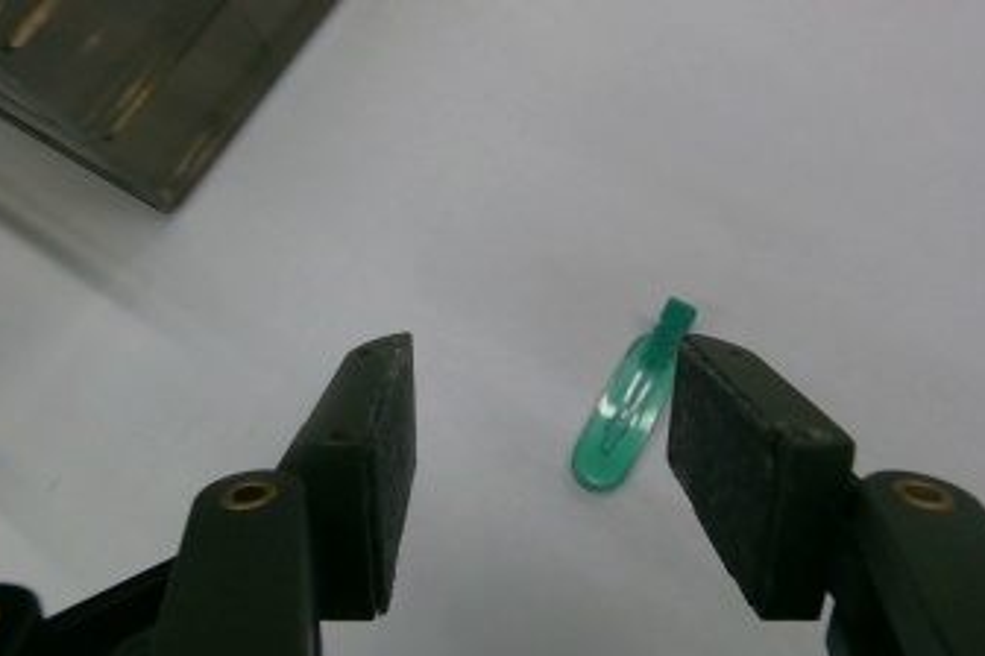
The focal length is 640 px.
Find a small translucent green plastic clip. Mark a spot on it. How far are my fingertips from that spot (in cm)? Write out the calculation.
Where the fingertips would meet: pixel (544, 388), depth ≈ 11.2 cm
Small translucent green plastic clip: pixel (622, 426), depth ≈ 16.7 cm
Ahead = object depth - fingertip depth = 16.7 - 11.2 = 5.5 cm
Right of the fingertips ≈ 2.5 cm
Down from the fingertips ≈ 1.3 cm
Distance = √(ahead² + right² + down²) = √(5.5² + 2.5² + 1.3²) = 6.2 cm
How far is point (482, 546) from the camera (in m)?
0.165
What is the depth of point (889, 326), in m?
0.165
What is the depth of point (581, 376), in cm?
17.4
